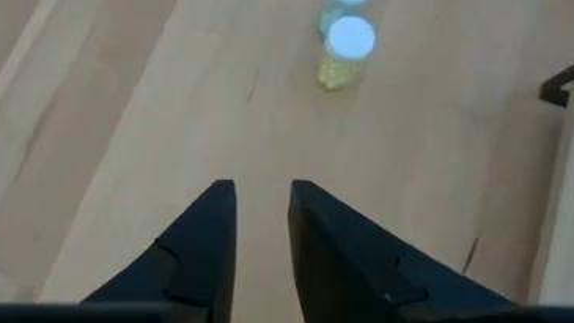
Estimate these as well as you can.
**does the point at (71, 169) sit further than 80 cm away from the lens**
nope

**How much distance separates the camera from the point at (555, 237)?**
30.0 cm

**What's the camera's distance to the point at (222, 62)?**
34.9 cm

